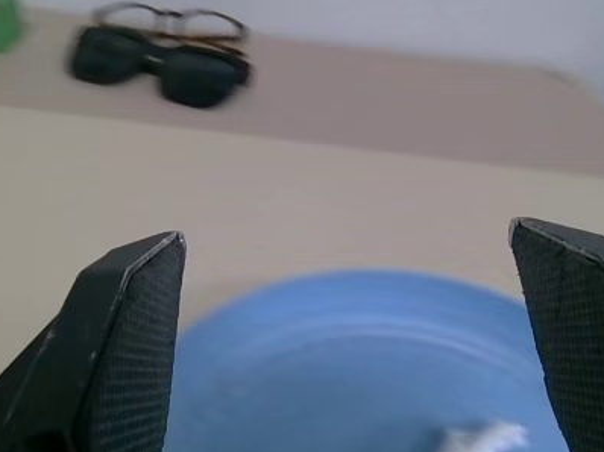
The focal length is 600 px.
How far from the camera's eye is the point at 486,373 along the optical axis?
23.0 cm

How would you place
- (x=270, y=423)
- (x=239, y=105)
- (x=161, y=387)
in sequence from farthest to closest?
(x=239, y=105) > (x=270, y=423) > (x=161, y=387)

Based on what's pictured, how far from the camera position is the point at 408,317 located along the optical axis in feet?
0.802

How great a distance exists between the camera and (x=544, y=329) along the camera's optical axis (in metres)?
0.092

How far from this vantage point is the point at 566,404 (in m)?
0.084

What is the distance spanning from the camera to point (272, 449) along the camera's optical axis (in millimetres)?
193

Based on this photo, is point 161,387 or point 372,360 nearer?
point 161,387

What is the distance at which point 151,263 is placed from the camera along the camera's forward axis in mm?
85

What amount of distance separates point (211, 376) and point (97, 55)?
1.098ft

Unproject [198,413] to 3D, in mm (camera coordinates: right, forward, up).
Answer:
(-33, 193, -61)

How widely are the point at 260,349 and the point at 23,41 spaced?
42.2 cm

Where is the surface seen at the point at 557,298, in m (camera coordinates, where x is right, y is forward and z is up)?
(0.037, 0.087, -0.010)

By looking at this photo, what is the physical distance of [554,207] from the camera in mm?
360

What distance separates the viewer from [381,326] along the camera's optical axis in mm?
240

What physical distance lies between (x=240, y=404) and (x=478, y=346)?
10.0cm

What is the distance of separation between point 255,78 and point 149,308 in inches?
16.79

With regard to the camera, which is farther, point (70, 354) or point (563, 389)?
point (563, 389)

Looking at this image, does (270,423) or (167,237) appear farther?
(270,423)

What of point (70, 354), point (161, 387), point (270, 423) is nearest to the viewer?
point (70, 354)

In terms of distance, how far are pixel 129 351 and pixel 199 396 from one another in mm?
132

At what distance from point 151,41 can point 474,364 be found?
1.296ft

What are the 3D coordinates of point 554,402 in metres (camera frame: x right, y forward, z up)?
(0.037, 0.089, -0.026)

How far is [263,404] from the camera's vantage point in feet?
0.673
